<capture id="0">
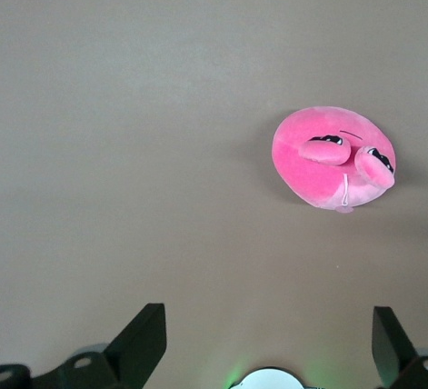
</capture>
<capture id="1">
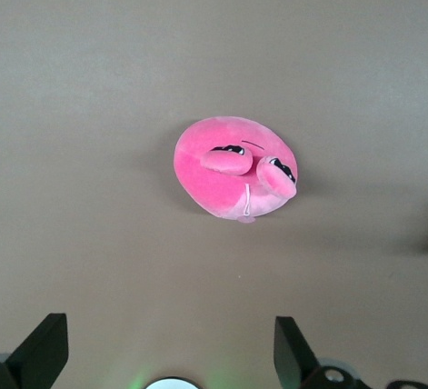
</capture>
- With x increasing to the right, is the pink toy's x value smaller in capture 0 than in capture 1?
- no
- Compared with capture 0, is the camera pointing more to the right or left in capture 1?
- right
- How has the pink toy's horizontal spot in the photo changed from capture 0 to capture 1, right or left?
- left
